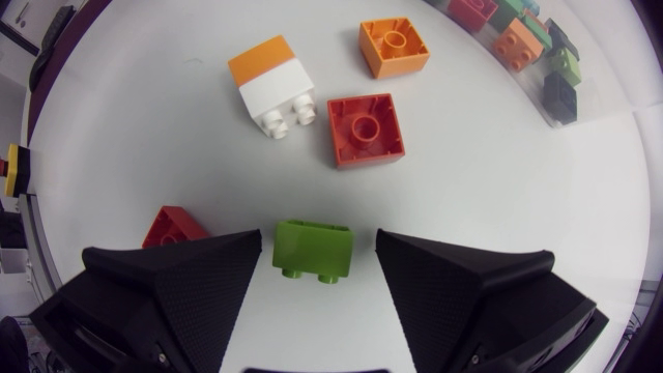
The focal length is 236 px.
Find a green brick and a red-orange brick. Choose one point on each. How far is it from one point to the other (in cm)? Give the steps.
Green brick: pixel (310, 257), depth ≈ 9.0 cm
Red-orange brick: pixel (365, 131), depth ≈ 11.6 cm
Gap across the image ≈ 6.1 cm
Depth gap = 11.6 - 9.0 = 2.6 cm
Total distance = sqrt(gap across the image^2 + depth gap^2) = sqrt(6.1^2 + 2.6^2) = 6.6 cm
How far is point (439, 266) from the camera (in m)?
0.058
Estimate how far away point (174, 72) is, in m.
0.142
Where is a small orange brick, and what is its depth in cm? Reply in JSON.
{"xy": [394, 47], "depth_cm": 11.3}
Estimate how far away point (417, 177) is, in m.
0.123
